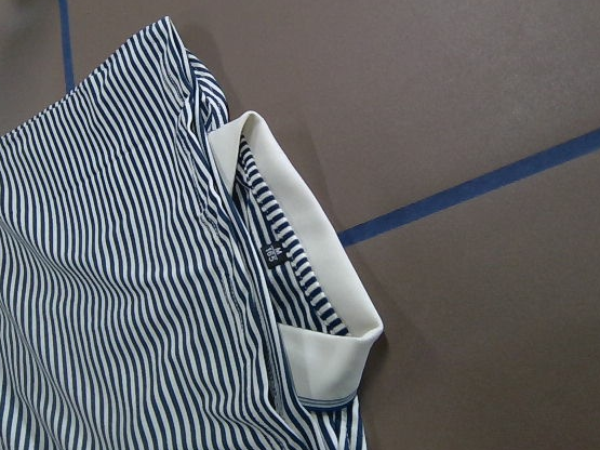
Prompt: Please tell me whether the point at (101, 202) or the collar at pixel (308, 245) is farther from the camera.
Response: the point at (101, 202)

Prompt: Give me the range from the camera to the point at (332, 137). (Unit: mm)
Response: about 315mm

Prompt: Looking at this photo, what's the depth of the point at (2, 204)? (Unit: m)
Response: about 0.418m

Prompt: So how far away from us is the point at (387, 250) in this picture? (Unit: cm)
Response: about 28.2cm

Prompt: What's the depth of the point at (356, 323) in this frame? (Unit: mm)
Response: about 267mm

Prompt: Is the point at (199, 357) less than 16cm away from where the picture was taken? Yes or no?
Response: no

